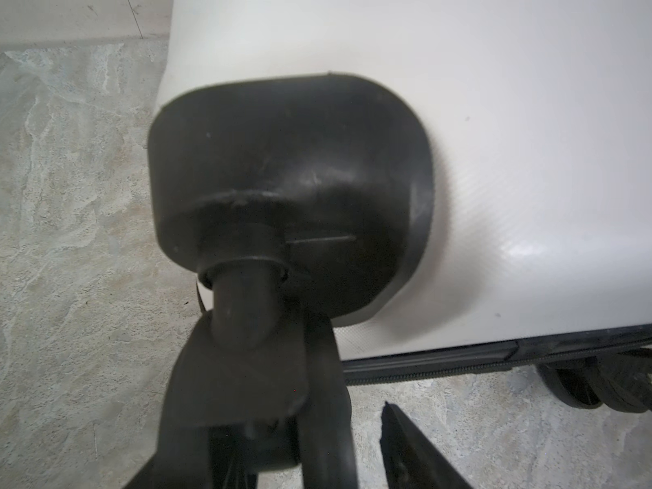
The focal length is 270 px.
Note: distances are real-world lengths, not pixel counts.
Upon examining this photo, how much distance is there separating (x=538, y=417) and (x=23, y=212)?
53.3 cm

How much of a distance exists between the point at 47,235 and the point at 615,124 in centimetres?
39.1

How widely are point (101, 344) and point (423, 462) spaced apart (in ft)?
0.877

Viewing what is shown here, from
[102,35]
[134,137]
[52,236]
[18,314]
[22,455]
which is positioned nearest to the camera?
[22,455]

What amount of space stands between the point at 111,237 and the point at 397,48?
11.65 inches

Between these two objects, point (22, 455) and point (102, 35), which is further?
point (102, 35)

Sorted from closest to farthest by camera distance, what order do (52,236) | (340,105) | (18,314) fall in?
(340,105) < (18,314) < (52,236)

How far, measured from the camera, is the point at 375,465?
21.9 centimetres

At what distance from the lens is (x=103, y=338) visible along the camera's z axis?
0.712 feet

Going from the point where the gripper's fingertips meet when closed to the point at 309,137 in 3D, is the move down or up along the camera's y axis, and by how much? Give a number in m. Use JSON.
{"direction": "up", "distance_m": 0.078}

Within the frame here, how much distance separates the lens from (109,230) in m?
0.258

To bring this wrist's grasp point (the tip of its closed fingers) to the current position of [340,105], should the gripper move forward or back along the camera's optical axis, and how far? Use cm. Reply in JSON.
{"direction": "back", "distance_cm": 2.5}

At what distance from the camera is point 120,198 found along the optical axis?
275 mm

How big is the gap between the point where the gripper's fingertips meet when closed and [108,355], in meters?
0.217

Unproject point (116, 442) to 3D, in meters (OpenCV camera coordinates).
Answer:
(-0.163, 0.144, 0.188)

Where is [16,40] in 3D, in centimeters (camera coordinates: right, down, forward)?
(-42.4, -26.2, 34.5)

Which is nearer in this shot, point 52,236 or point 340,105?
point 340,105

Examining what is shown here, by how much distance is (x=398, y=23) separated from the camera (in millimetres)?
87

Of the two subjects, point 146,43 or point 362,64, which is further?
point 146,43

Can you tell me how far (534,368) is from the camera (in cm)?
28.3

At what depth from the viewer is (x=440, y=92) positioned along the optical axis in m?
0.081

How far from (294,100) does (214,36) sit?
0.127 ft

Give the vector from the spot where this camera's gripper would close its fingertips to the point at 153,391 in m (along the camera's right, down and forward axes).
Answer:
(-0.133, 0.059, 0.117)

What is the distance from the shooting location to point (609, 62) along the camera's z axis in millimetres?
94

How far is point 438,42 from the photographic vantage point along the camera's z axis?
3.42 inches

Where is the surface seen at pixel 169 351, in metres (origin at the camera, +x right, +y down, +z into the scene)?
(-0.138, 0.088, 0.223)

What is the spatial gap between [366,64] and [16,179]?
389mm
